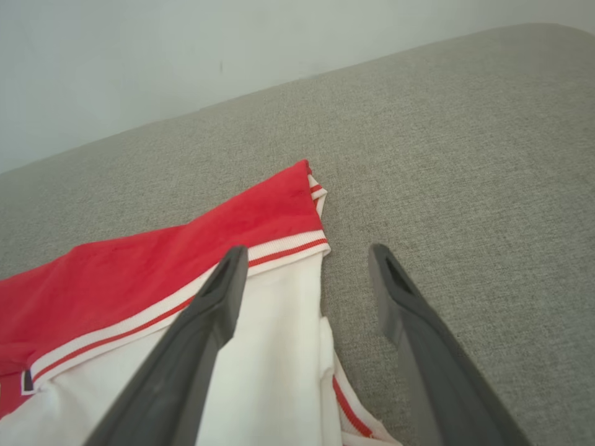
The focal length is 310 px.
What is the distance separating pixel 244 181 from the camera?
22.7 centimetres

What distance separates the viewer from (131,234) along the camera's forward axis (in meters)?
0.221

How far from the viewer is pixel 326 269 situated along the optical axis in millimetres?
161

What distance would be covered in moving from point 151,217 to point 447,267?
7.88 inches

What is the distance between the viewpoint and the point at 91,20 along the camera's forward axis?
425 millimetres

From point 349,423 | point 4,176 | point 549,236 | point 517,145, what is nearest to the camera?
point 349,423

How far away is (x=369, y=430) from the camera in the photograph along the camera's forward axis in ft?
0.367

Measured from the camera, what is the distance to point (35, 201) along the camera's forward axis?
301mm

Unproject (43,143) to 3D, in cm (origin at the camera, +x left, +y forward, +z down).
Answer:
(45.5, 55.7, -14.3)

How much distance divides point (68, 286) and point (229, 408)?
130 millimetres

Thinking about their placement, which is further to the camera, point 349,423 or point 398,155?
point 398,155

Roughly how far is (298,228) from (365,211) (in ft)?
0.141

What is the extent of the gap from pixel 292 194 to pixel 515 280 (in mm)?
122

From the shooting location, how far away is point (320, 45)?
1.488 feet

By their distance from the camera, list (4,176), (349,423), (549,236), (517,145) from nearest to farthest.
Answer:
(349,423)
(549,236)
(517,145)
(4,176)

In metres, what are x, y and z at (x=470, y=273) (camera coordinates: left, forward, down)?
(-0.083, 0.140, 0.024)

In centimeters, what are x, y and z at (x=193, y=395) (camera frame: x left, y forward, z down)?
(2.2, 6.7, 3.7)

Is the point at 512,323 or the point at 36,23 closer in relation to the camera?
the point at 512,323

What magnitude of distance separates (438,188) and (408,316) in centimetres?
12.6

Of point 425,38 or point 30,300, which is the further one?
point 425,38

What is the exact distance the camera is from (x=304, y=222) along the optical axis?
17.0 centimetres

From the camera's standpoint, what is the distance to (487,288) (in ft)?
0.438

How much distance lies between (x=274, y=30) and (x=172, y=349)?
482mm
